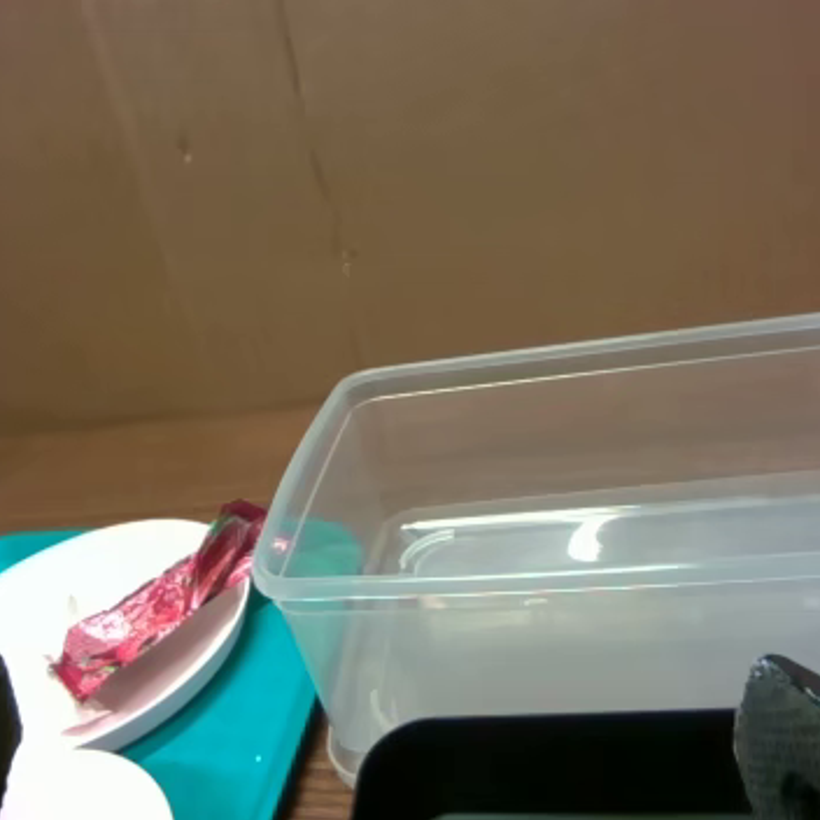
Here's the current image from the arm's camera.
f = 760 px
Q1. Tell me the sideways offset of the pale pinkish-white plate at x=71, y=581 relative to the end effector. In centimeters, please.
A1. left 18.9

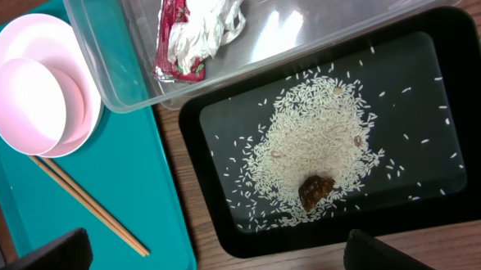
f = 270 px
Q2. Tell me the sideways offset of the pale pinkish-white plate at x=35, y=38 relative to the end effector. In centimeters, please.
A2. left 24.8

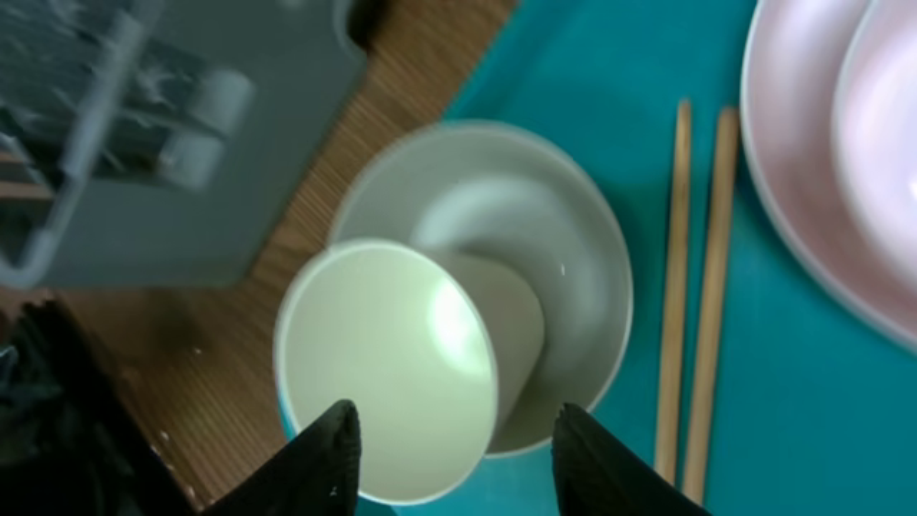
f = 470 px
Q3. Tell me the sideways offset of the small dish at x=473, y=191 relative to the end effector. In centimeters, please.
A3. right 0.8

